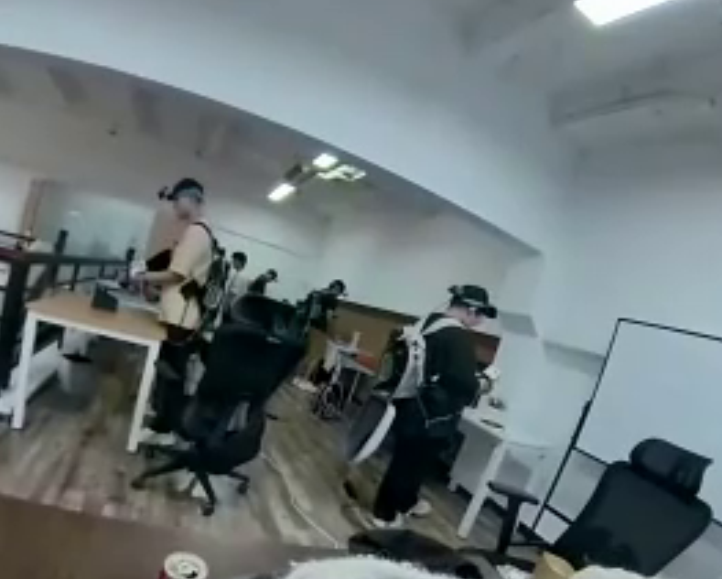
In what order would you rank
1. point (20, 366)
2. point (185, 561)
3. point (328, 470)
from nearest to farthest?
point (185, 561) → point (20, 366) → point (328, 470)

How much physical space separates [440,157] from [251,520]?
2.545 meters

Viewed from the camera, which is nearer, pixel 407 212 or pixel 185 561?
pixel 185 561

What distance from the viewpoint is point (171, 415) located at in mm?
1800

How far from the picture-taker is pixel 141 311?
268.0 cm

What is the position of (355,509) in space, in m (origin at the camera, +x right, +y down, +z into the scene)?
(0.003, 1.365, 2.363)

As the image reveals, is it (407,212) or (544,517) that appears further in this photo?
(407,212)

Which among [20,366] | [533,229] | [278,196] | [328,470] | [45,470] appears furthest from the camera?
[278,196]

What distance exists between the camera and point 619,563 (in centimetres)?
120.6

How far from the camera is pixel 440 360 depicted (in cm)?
222.8

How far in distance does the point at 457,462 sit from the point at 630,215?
2.369 meters

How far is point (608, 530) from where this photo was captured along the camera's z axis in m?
1.349

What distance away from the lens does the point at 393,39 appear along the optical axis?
2.672 metres

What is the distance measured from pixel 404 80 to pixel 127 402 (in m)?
3.050

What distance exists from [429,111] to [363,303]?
10.702ft

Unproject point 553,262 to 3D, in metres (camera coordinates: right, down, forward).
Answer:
(1.532, -0.247, 3.303)

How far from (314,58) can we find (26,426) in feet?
9.149

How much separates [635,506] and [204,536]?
1605 mm

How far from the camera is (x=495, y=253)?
4.078 m

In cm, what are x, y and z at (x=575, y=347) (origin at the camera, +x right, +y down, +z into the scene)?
(157.5, 37.5, 294.4)

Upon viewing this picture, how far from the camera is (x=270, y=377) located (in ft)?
6.055

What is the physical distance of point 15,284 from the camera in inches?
72.29
